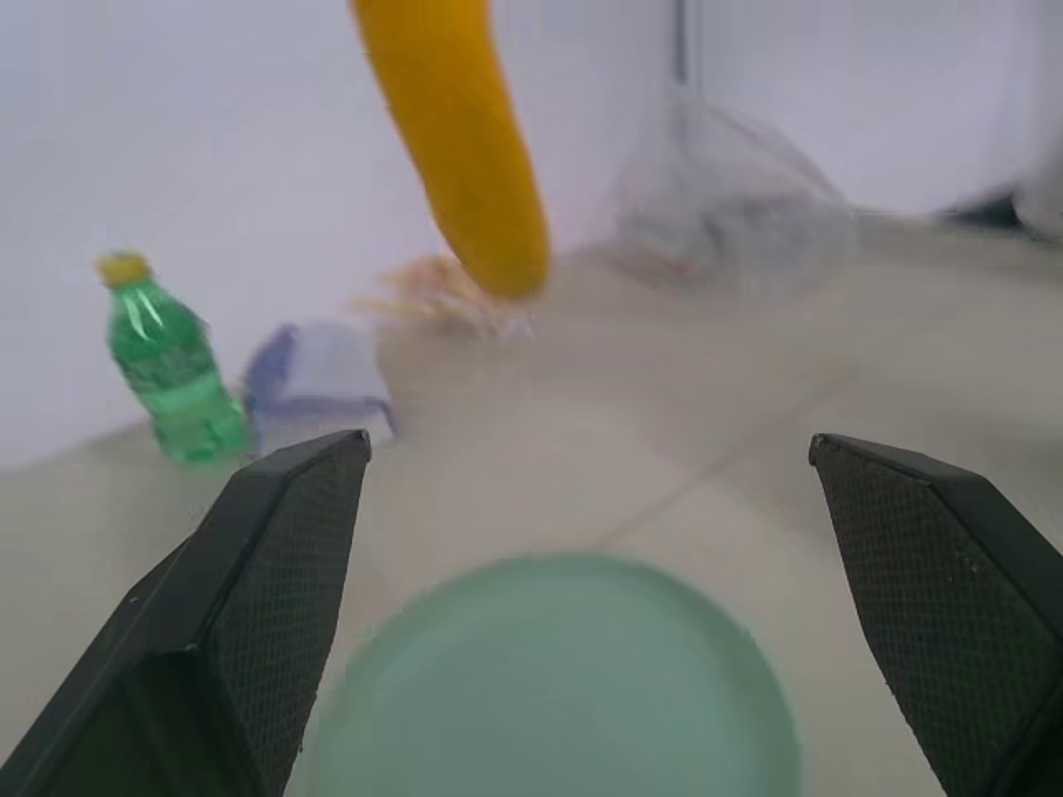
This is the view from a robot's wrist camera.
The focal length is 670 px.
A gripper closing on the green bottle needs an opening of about 6.6 cm.
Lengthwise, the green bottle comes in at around 16.9 cm.
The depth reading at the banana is 20.1 cm.
